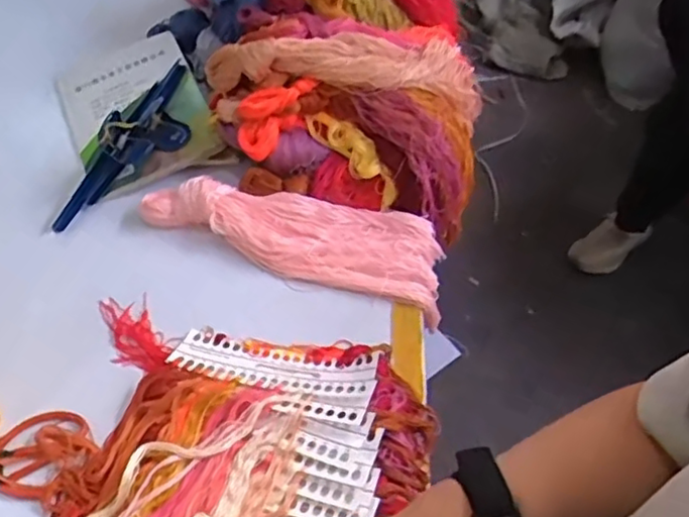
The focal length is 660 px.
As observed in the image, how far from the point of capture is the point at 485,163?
2053 mm

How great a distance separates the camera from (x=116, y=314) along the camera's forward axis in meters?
0.867

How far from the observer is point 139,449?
0.714m

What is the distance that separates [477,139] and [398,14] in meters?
1.406

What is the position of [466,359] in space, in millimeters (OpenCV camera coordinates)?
(315, 262, 1696)

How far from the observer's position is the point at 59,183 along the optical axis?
0.984 meters

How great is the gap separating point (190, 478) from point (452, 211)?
1.856ft

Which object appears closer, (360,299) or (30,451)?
(30,451)

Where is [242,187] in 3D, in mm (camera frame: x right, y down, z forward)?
(-153, -107, 988)

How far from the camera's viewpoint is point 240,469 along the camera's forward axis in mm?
703

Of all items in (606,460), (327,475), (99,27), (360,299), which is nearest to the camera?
(606,460)

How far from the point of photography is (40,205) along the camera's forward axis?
95.8 centimetres

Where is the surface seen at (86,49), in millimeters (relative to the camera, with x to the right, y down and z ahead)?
(-554, -447, 1408)

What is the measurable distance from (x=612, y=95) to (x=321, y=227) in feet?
6.631

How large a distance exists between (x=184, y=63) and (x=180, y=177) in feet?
0.730

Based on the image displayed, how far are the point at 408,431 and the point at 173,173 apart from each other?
1.774ft

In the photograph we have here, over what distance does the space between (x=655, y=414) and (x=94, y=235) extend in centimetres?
80.5

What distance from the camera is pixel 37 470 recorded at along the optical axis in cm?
72.6

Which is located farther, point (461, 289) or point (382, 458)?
point (461, 289)

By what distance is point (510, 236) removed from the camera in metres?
1.981

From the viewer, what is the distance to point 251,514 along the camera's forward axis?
675mm

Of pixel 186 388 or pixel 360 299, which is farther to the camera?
pixel 360 299

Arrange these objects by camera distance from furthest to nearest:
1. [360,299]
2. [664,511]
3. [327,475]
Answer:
[360,299], [327,475], [664,511]
